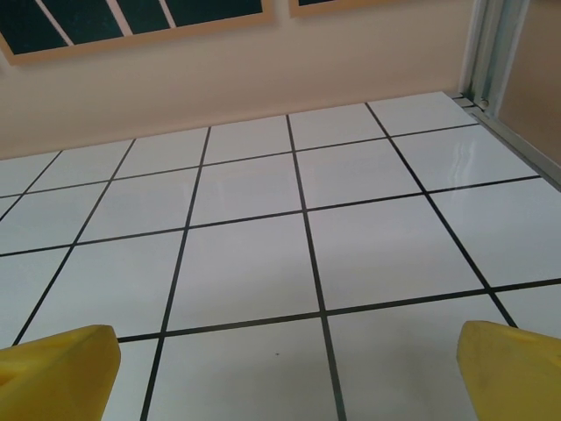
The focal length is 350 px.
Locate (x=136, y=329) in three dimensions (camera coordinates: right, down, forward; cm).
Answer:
(-9.1, 7.3, 21.8)

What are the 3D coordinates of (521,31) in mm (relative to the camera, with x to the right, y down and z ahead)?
(274, -208, 391)

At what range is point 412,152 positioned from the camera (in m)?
0.333

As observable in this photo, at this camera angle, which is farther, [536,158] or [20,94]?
[20,94]

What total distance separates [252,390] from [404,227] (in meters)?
0.154

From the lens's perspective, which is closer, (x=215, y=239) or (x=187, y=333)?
(x=187, y=333)

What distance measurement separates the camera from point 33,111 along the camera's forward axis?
461 millimetres

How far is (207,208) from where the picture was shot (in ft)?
1.010

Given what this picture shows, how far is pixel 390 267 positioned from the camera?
0.748 feet

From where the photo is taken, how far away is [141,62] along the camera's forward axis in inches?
17.02

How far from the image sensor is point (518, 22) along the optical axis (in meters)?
0.389

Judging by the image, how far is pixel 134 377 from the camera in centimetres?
19.3

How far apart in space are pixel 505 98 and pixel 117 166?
0.479m

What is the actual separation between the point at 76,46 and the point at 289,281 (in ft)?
1.318

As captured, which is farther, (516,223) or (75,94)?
(75,94)

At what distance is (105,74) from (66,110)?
0.080 metres

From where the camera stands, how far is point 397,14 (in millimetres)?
415
